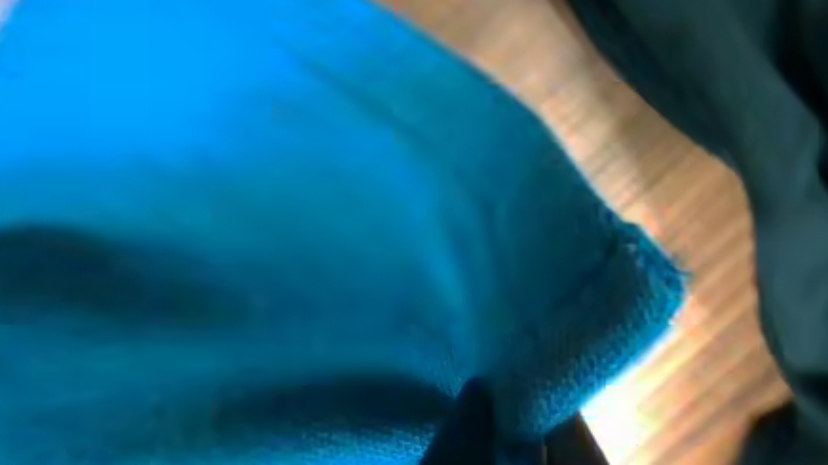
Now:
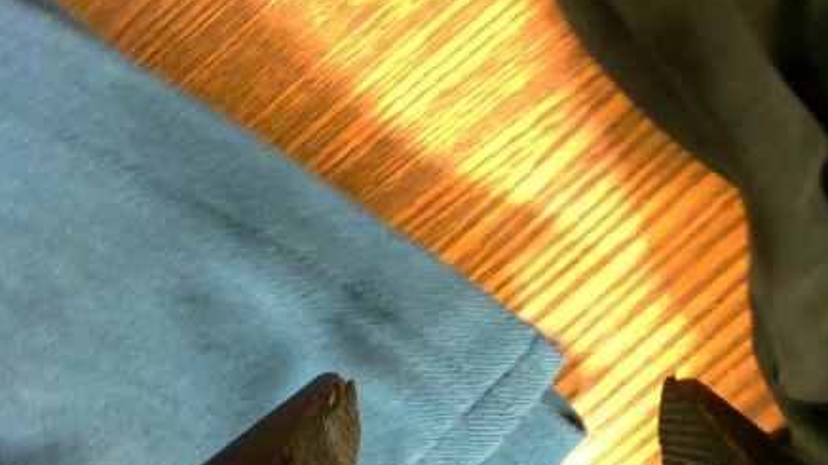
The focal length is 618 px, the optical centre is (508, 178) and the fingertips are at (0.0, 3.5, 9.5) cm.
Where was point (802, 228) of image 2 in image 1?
[798, 210]
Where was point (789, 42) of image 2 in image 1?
[785, 39]
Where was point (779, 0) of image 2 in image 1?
[776, 6]
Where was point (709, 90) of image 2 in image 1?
[709, 83]
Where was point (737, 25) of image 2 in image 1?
[738, 31]
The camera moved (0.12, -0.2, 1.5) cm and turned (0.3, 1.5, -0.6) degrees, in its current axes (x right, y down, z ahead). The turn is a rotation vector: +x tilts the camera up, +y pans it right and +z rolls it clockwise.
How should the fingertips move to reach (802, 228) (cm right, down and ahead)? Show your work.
In image 1: (798, 210)
Lens distortion: small
Corrected for the turn = (798, 210) rotated by (-0.3, -1.5, 0.6) degrees = (778, 216)
Shift in x = 778 - 802 = -24 px
Pixels from centre = 778 - 508 = 270 px
Depth = (focal length · move right - pixels from centre · move ahead) / shift = (618 · 0.12 - 270 · 1.5) / (-24) = (74.16 - 405) / (-24) = -330.84 / (-24) = 13.8 cm
Right of the camera = (x - centre x) · depth / focal length = (802 - 508) · 13.8 / 618 = 6.6 cm
Down from the camera = (y - centre y) · depth / focal length = (228 - 178) · 13.8 / 618 = 1.1 cm
From the fingertips = (right, down, depth) - fingertips = (6.6, 1.1, 13.8) - (0.0, 3.5, 9.5) = (6.6, -2.4, 4.3) cm
Is that point where the fingertips would close? no
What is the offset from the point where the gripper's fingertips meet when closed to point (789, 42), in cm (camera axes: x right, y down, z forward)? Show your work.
In image 1: (785, 39)
Lens distortion: small
Corrected for the turn = (785, 39) rotated by (-0.3, -1.5, 0.6) degrees = (767, 47)
Shift in x = 767 - 789 = -22 px
Pixels from centre = 767 - 508 = 259 px
Depth = (focal length · move right - pixels from centre · move ahead) / shift = (618 · 0.12 - 259 · 1.5) / (-22) = (74.16 - 388.5) / (-22) = -314.34 / (-22) = 14.3 cm
Right of the camera = (x - centre x) · depth / focal length = (789 - 508) · 14.3 / 618 = 6.5 cm
Down from the camera = (y - centre y) · depth / focal length = (42 - 178) · 14.3 / 618 = -3.1 cm
From the fingertips = (right, down, depth) - fingertips = (6.5, -3.1, 14.3) - (0.0, 3.5, 9.5) = (6.5, -6.6, 4.8) cm
Is that point where the fingertips would close? no
